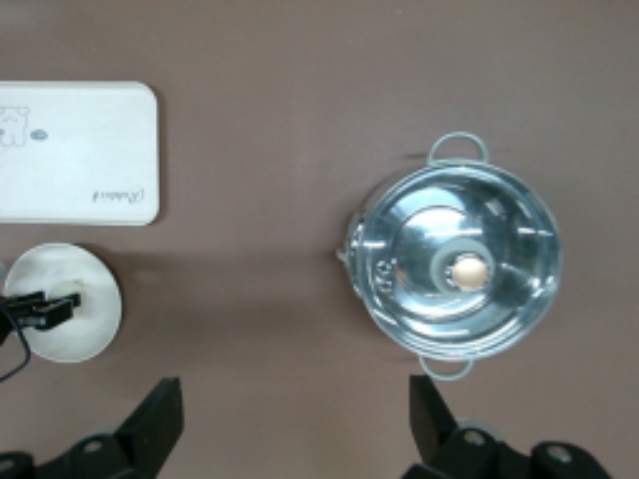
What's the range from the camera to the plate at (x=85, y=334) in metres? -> The plate at (x=85, y=334) sits about 0.647 m away.
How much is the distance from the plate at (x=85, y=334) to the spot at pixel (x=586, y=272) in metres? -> They're about 0.811 m apart.
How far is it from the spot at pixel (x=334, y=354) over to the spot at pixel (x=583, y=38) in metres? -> It comes to 0.592 m.
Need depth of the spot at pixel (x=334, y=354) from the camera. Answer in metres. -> Roughly 0.625 m from the viewpoint.
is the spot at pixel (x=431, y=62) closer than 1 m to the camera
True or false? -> True
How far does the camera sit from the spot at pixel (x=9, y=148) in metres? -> Looks like 0.618 m.
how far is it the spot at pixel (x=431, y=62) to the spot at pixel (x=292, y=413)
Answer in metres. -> Best guess: 0.594 m.
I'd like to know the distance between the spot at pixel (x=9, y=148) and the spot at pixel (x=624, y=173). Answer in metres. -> I get 0.950 m.
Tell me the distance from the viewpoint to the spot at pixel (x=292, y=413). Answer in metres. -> Somewhere near 0.644 m.
